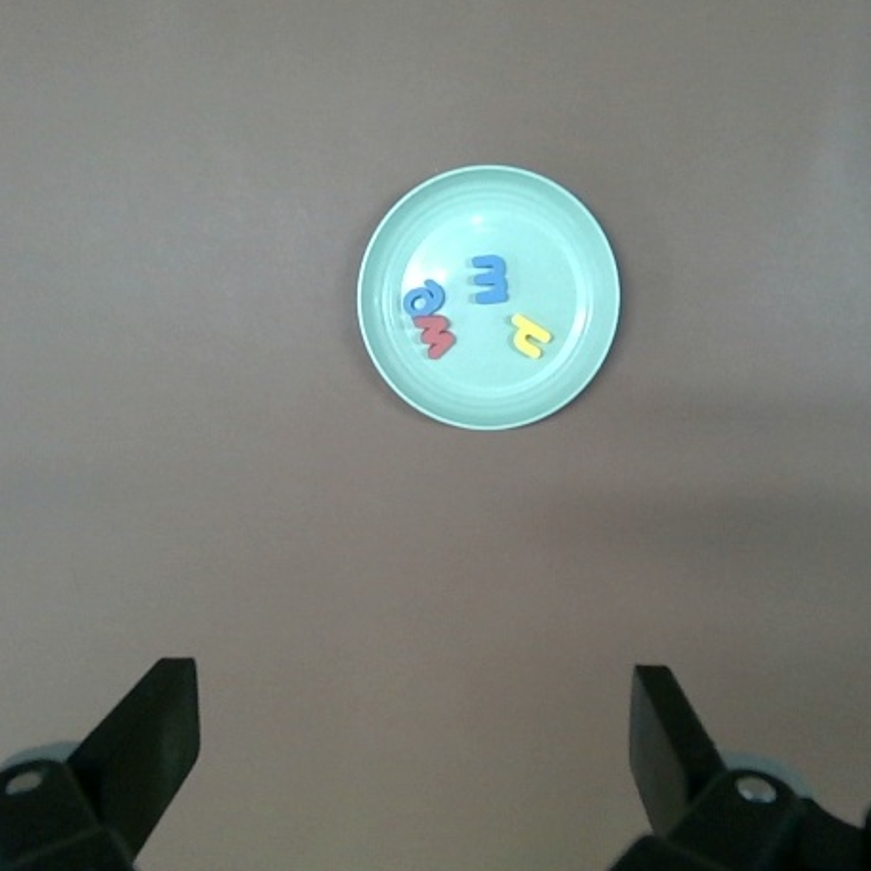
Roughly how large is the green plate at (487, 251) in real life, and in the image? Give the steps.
True span ≈ 19.9 cm
Edge pixels: (488, 166), (488, 428)
Apparent span = 428 - 166 = 262 px
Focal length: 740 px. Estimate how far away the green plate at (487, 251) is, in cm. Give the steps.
Distance from the camera = focal length * true span / apparent span = 740 * 19.9 / 262 = 56.2 cm
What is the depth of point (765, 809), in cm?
10.0
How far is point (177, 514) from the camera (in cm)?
62.1
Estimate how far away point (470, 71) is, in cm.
56.4
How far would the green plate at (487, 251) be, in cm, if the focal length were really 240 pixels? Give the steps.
Distance from the camera = focal length * true span / apparent span = 240 * 19.9 / 262 = 18.2 cm
